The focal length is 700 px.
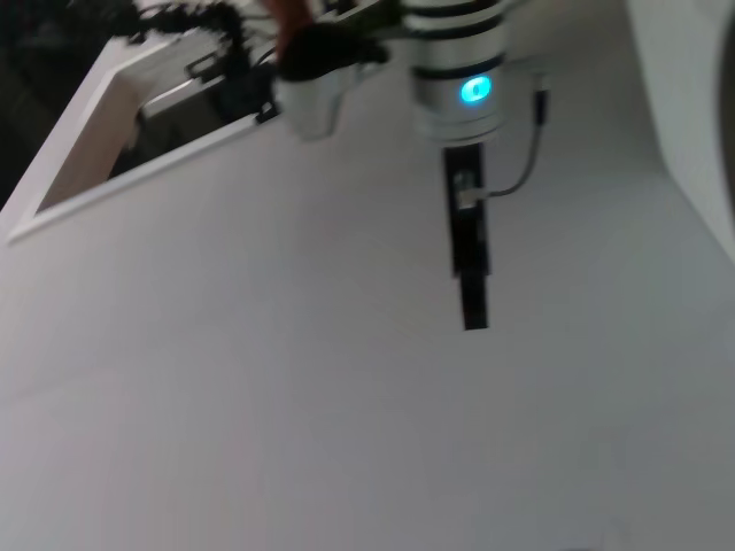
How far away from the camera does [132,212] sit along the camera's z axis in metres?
0.702

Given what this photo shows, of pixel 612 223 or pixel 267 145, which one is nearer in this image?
pixel 612 223

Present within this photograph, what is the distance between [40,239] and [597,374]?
61.1cm

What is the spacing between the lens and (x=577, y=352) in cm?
37.2

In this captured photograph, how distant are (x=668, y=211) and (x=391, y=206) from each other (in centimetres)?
19.7

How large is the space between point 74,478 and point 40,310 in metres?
0.227

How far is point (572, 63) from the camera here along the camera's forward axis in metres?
0.569

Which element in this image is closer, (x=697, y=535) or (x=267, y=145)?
(x=697, y=535)

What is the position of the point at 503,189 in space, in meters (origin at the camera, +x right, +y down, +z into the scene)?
(0.101, -0.062, 0.493)

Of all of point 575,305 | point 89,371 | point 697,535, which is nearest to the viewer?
point 697,535

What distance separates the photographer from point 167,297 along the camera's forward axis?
57.2 cm

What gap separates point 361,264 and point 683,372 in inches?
8.94

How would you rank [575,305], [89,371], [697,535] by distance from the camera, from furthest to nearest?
[89,371] > [575,305] > [697,535]

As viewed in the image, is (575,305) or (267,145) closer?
(575,305)

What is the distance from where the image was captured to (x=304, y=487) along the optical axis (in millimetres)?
385

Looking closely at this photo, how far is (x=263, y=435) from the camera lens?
424 mm

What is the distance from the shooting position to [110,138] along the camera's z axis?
34.49 inches

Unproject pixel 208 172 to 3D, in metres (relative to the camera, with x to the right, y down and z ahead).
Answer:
(-0.150, -0.105, 0.694)

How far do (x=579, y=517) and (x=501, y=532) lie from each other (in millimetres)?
36

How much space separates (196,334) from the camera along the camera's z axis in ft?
1.707

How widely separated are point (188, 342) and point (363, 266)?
14.2 cm

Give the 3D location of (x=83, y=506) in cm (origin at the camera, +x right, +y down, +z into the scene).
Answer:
(-17.5, 14.5, 44.8)

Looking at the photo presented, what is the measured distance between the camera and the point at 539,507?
1.060 ft
